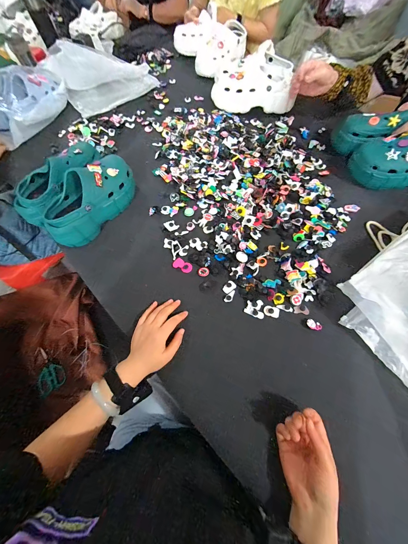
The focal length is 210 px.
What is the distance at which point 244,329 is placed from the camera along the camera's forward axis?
0.448 metres

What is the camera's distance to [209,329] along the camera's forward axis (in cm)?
45.7

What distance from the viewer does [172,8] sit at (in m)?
1.164

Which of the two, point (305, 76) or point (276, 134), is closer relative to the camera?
point (305, 76)

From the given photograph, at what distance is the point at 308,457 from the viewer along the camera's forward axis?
1.034ft

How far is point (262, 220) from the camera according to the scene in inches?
21.30

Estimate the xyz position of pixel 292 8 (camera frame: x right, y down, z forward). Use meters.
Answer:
(0.591, -1.756, 1.426)

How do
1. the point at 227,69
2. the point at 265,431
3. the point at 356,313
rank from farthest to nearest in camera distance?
the point at 227,69 > the point at 356,313 > the point at 265,431

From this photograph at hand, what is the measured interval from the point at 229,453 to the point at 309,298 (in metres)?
0.327

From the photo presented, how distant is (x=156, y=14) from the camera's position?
117.5 cm

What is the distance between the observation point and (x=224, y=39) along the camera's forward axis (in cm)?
80.5

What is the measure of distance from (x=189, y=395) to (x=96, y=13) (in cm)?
191.9

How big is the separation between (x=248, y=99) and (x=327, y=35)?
0.830 metres

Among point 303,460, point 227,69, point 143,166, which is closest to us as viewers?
point 303,460

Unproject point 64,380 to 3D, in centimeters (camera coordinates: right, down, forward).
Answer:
(-46.4, 36.1, 71.1)

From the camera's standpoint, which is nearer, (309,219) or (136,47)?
(309,219)

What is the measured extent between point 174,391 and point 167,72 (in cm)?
116.9

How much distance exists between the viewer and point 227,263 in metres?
0.494

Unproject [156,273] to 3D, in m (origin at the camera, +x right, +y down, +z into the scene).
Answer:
(-0.113, 0.004, 0.508)

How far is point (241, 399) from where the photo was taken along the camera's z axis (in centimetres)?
40.7

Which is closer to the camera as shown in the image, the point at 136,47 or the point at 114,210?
the point at 114,210

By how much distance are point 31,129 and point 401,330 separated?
1138mm

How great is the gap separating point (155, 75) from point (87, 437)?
1185 mm
